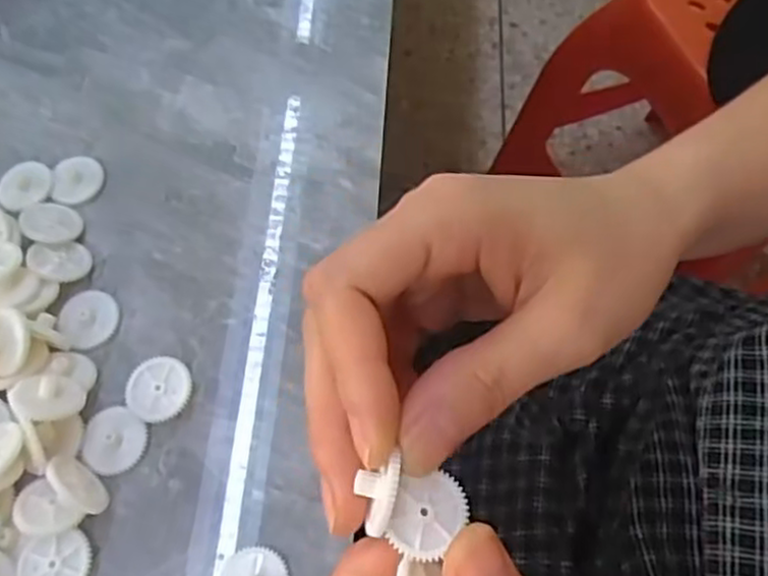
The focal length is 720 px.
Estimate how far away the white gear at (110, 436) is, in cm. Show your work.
Edges: (115, 406), (114, 475)
Real size: about 2.3 cm
Apparent size = sqrt((115 - 114)^2 + (475 - 406)^2) = 69 px
Distance from the camera = focal length * real size / apparent size = 720 * 2.3 / 69 = 24.0 cm
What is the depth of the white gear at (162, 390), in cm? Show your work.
Edges: (158, 356), (157, 424)
Real size: about 2.4 cm
Apparent size = sqrt((158 - 157)^2 + (424 - 356)^2) = 68 px
Distance from the camera = focal length * real size / apparent size = 720 * 2.4 / 68 = 25.4 cm
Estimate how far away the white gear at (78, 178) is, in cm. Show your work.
Edges: (52, 180), (104, 180)
Real size: about 2.1 cm
Apparent size = 104 - 52 = 52 px
Distance from the camera = focal length * real size / apparent size = 720 * 2.1 / 52 = 29.1 cm
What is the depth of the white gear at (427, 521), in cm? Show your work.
Edges: (436, 471), (435, 561)
Real size: about 2.2 cm
Apparent size = sqrt((436 - 435)^2 + (561 - 471)^2) = 90 px
Distance from the camera = focal length * real size / apparent size = 720 * 2.2 / 90 = 17.6 cm
